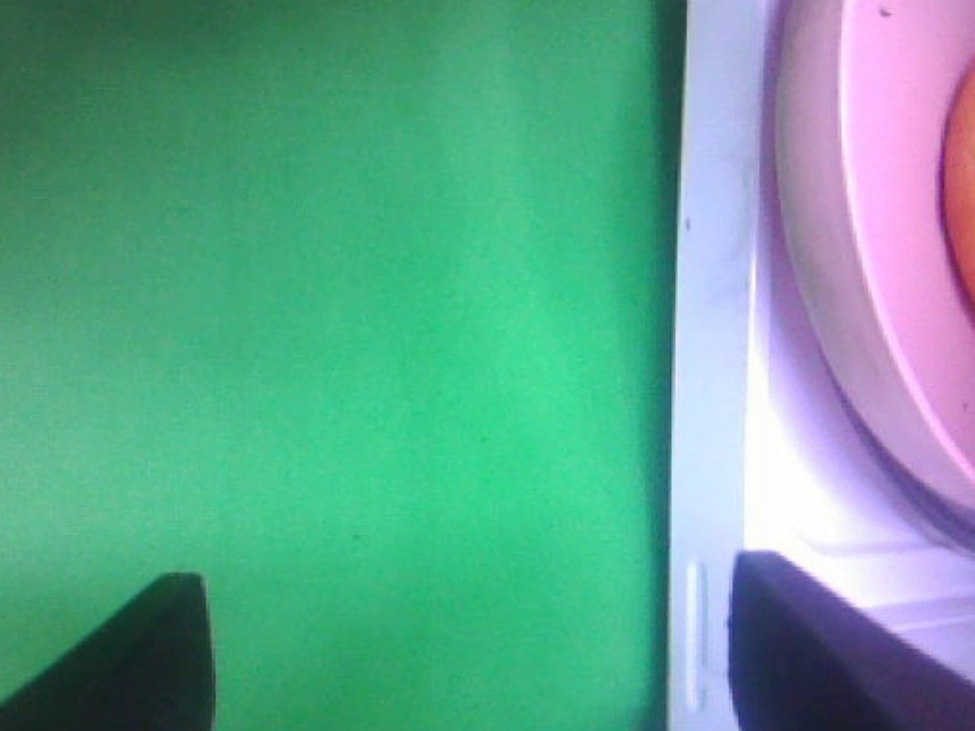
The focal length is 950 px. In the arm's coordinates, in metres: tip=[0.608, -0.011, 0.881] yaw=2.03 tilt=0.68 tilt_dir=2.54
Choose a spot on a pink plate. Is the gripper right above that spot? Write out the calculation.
Pink plate: at (886, 31)
Going straight down, the gripper lands at: (153, 497)
Gap right in the picture: about 0.196 m
Gap up in the picture: about 0.124 m
Picture right, in the arm's axes = (cos(yaw), sin(yaw)) = (cos(2.03), sin(2.03)) = (-0.443, 0.896)
Picture up, in the arm's axes = (-sin(yaw), cos(yaw)) = (-0.896, -0.443)
Move = gap right * picture right + gap up * picture up = 0.196 * (-0.443, 0.896) + 0.124 * (-0.896, -0.443) = (-0.198, 0.121) m
Goal = tip + move = (0.608, -0.011) + (-0.198, 0.121) = (0.410, 0.110) m
Length of the move = sqrt((-0.198)^2 + 0.121^2) = 0.232 m
Lined up (within 0.02 m)? 0.232 >= 0.02, so no
